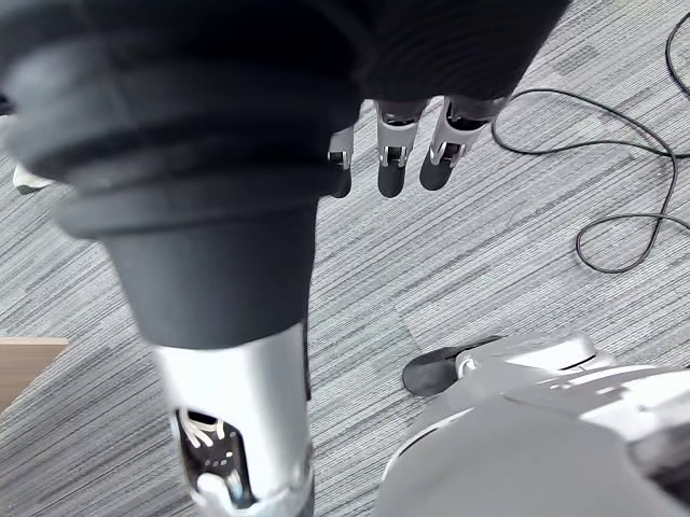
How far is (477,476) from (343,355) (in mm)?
518

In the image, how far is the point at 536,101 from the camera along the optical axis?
0.602m

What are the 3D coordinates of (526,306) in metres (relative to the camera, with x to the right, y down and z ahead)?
(0.333, 0.062, 0.566)

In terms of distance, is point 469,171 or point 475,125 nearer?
point 475,125

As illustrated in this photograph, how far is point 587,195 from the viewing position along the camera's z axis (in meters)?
0.566

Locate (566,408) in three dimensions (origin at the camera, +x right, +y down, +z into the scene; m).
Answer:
(0.100, 0.060, 0.140)

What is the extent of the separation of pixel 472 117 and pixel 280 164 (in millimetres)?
94

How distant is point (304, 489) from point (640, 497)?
0.094 m

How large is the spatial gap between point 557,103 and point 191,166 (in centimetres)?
75.6

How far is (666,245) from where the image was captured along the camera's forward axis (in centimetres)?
52.8

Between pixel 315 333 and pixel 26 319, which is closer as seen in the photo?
pixel 315 333

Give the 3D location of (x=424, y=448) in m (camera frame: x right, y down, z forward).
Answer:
(0.047, 0.094, 0.171)

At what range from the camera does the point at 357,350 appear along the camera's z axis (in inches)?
24.67

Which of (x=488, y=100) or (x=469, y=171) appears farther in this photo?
(x=469, y=171)

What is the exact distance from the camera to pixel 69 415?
773 mm

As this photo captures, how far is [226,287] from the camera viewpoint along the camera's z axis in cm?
4.9

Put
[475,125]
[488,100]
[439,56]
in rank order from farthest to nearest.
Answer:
[475,125] > [488,100] > [439,56]

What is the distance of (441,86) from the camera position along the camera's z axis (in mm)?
72

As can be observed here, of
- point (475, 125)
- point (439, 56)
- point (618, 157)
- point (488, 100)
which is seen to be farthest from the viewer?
point (618, 157)

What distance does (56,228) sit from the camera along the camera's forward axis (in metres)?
0.904

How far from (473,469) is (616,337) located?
1.885 ft

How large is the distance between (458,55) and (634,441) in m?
0.132

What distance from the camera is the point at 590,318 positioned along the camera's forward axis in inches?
21.36
